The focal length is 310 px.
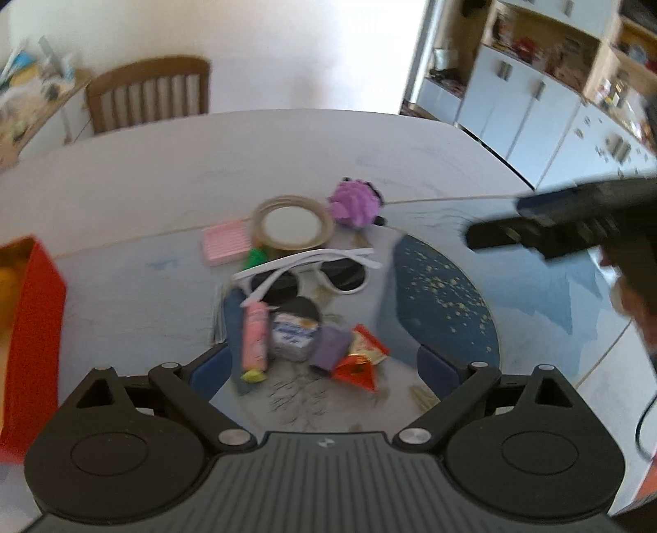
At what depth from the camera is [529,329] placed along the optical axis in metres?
0.262

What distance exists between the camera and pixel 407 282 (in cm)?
27.9

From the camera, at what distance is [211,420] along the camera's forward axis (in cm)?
6.5

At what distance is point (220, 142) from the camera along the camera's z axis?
0.401 meters

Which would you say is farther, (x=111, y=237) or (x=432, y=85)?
(x=432, y=85)

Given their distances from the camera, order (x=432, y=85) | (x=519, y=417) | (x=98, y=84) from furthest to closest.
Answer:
(x=432, y=85) > (x=98, y=84) > (x=519, y=417)

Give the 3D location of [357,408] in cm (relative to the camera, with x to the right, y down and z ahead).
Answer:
(2.2, 9.4, 19.9)

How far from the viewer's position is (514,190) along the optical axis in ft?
1.480

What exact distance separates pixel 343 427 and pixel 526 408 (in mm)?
152

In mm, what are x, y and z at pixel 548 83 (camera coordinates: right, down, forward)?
(1465, -1251, 1323)

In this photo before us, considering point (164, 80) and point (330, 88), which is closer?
point (164, 80)

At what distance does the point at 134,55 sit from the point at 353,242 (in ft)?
3.517

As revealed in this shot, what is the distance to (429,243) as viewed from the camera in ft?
1.051

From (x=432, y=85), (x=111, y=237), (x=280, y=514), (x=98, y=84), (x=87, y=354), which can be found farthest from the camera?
(x=432, y=85)

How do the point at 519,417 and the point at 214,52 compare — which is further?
the point at 214,52

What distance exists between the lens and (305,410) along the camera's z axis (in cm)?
19.4

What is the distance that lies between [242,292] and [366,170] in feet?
0.814

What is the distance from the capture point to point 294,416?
19.0cm

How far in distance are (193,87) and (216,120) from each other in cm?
59.7

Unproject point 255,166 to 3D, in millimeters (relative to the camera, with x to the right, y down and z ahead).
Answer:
(-89, -136, 367)

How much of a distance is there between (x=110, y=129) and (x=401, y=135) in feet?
3.227

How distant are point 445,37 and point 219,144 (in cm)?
294.5

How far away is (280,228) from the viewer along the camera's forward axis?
0.274 metres
